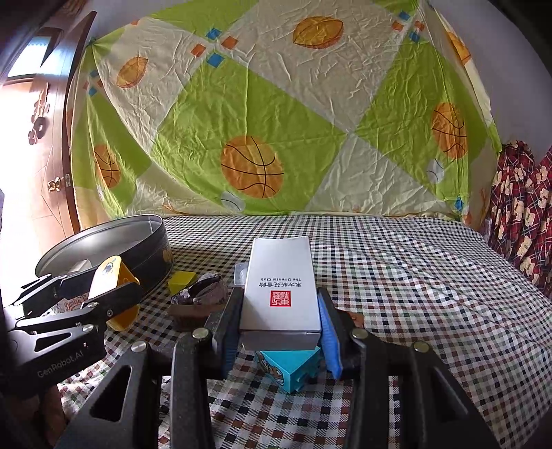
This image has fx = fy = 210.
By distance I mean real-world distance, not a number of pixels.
Straight-line distance, the point at [191, 185] to the point at [213, 140]? No need to be exact.
0.14 m

What's the depth of the point at [272, 379] in this frame? No need to be exact.
0.14 m

Going by depth from the camera, is the point at [191, 185] the nearer one relative to the point at [377, 133]? (Y/N)
N

Quick one: depth of the point at [213, 140]? No need to be exact.
0.47 m

